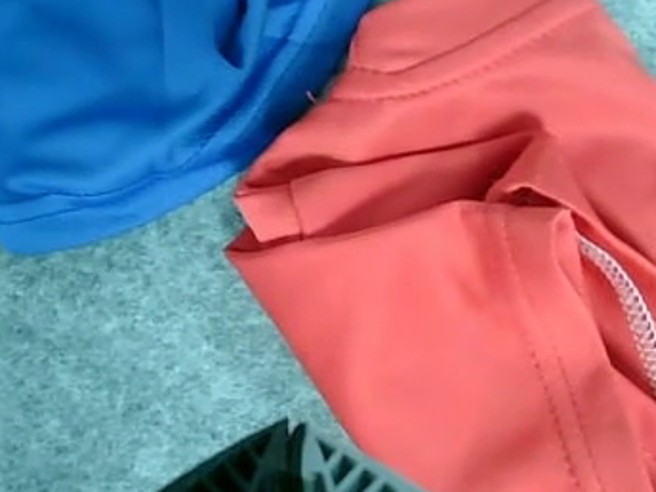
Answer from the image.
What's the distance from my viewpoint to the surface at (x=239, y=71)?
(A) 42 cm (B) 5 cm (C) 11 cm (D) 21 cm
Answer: D
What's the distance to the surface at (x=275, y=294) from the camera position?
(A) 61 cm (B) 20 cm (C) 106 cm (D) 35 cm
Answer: B
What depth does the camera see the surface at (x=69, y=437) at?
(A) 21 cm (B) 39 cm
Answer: A
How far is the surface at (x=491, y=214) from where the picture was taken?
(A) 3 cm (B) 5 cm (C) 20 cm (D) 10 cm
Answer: C
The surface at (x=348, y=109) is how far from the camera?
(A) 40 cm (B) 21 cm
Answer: B
